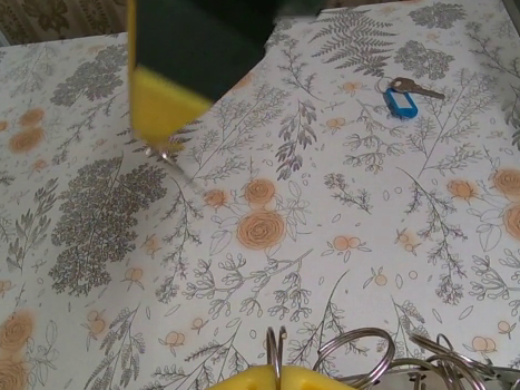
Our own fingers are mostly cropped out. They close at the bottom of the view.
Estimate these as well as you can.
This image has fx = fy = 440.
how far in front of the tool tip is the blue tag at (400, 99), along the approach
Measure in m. Approx. 0.360 metres
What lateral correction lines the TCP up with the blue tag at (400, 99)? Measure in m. Right 0.123 metres
